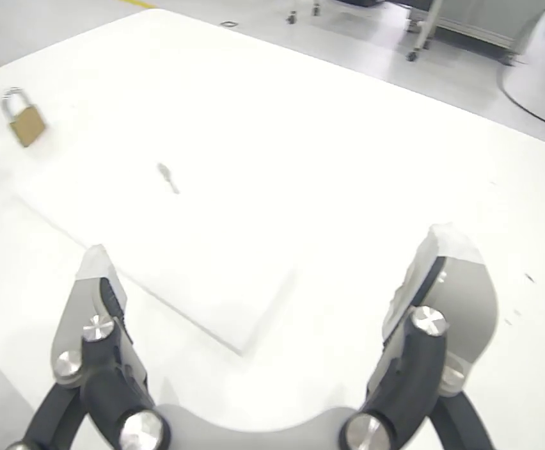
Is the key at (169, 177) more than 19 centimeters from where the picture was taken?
yes
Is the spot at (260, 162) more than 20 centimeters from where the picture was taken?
yes
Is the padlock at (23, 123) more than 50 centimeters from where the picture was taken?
no
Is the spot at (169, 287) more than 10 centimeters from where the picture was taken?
yes
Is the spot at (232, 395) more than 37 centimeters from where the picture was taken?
no
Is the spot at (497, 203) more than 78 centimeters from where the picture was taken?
no
